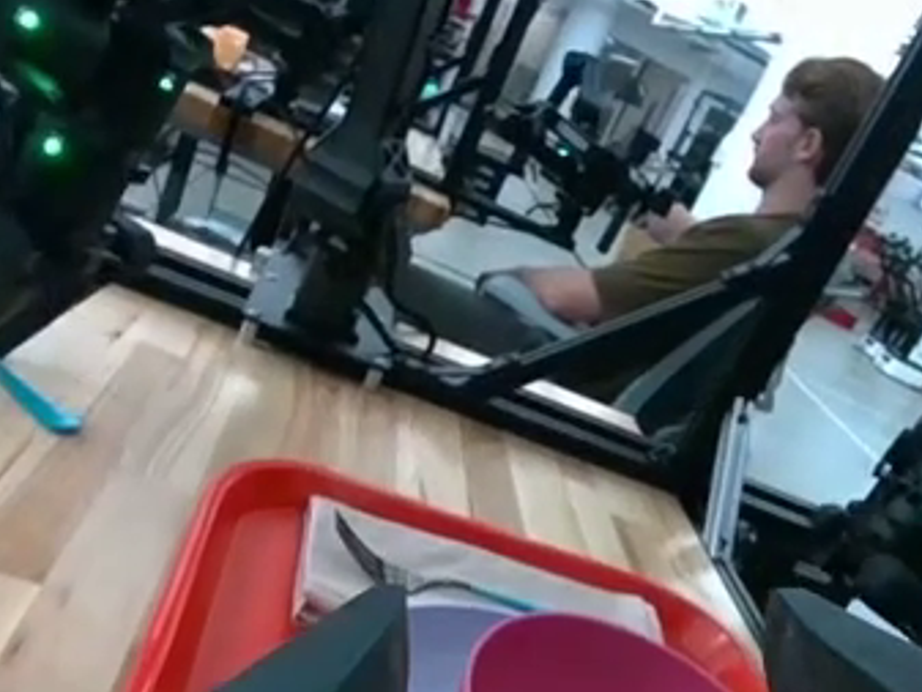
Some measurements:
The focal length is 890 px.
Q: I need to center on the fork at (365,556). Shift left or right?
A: Left.
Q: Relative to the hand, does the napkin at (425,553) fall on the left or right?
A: Left.
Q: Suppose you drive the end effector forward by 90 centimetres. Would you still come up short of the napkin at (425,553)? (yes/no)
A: No.
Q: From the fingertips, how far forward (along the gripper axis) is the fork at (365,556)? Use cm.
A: 35.7 centimetres.
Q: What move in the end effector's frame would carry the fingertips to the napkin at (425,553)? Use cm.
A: Left: 6.9 centimetres, down: 16.9 centimetres and forward: 39.1 centimetres.
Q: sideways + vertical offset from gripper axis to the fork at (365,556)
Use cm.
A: Left: 9.8 centimetres and down: 15.5 centimetres.
